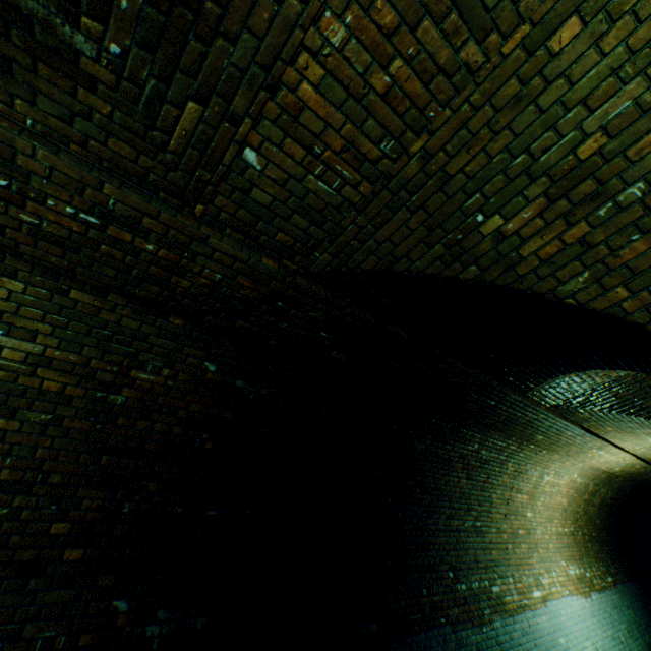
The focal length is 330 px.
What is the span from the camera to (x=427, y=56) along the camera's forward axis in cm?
167

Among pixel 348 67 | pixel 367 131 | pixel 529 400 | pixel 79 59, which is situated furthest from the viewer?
pixel 529 400

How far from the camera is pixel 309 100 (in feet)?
5.76

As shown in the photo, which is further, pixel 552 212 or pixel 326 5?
pixel 552 212

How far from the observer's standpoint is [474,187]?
210 cm

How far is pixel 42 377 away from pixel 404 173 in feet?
10.5

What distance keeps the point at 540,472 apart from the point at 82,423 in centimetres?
895

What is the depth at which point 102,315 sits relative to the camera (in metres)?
2.64

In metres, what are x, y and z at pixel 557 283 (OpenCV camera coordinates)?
(1.55, -0.28, 2.17)

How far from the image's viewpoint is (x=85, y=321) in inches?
103

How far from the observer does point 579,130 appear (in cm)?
183

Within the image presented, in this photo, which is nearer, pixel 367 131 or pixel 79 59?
pixel 79 59

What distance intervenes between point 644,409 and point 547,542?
5119mm

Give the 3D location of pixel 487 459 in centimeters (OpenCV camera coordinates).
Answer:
(314, 259, 630)

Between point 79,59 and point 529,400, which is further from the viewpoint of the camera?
point 529,400

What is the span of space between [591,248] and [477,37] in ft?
4.53

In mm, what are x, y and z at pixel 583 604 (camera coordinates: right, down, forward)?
(6152, 6661, 7766)

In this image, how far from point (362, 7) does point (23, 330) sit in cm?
306

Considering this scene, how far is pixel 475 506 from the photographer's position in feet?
21.0

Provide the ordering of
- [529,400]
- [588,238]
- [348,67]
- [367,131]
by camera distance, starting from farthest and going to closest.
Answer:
[529,400]
[588,238]
[367,131]
[348,67]

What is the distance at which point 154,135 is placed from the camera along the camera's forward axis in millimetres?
1711

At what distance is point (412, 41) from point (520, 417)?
536 centimetres

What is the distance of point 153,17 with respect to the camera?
4.38ft
